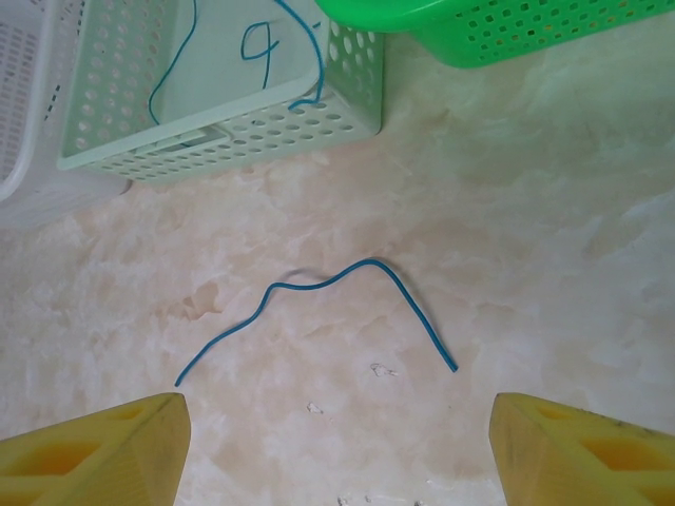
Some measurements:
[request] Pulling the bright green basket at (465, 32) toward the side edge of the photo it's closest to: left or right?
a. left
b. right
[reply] b
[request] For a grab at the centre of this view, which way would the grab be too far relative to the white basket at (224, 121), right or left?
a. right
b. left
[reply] a
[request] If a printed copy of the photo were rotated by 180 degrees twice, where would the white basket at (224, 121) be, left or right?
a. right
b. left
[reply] b
